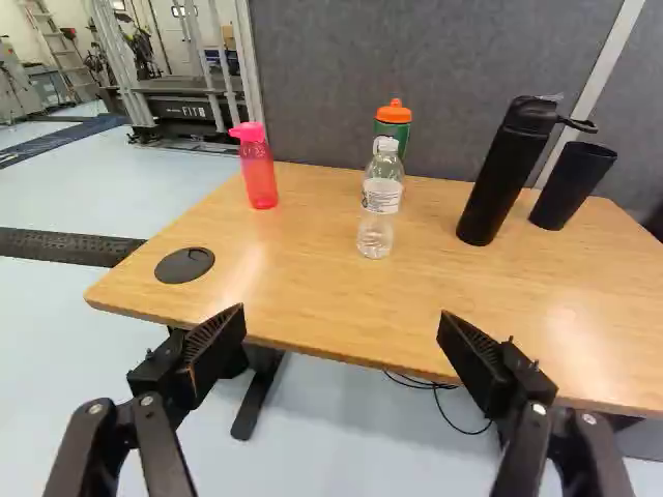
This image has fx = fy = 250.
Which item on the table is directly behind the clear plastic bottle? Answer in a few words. The green bottle with an orange top
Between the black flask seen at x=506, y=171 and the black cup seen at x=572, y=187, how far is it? About 204 mm
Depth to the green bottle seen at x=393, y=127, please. About 478 mm
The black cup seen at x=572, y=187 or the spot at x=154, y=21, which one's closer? The black cup seen at x=572, y=187
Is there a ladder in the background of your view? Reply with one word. Yes
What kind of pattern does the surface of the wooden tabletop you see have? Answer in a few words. A light wood grain
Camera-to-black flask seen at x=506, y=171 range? About 406 mm
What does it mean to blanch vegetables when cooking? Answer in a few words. Boil briefly, then chill in ice water
